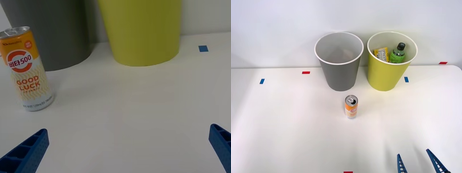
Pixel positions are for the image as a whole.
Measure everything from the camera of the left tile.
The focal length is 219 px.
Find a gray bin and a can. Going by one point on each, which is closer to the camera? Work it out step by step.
Gray bin: pixel (49, 14), depth ≈ 44.4 cm
Can: pixel (24, 69), depth ≈ 33.2 cm
Comparison: 33.2 < 44.4
Closer: can
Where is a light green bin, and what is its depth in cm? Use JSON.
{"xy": [141, 3], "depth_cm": 39.6}
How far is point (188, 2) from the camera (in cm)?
56.3
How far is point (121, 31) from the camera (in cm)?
43.7
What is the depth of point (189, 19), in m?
0.585
